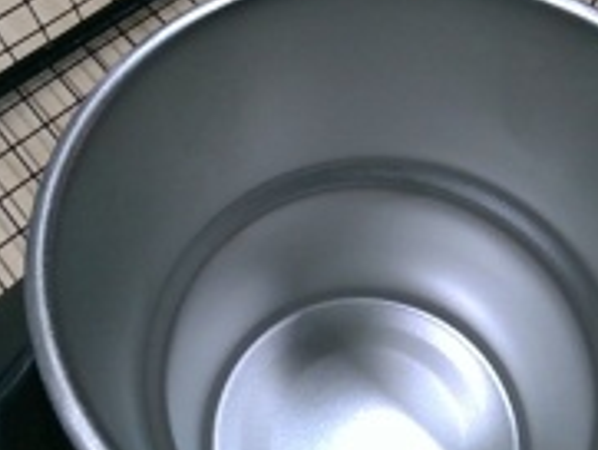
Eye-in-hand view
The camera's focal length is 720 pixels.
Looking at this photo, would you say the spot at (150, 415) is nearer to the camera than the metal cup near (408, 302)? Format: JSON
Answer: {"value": true}
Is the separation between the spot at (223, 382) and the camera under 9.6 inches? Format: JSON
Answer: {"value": true}
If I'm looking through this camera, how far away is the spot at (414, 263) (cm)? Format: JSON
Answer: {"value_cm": 11.7}
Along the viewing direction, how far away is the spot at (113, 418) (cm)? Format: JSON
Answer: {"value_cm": 6.9}
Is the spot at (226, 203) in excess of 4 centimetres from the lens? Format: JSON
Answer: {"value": true}
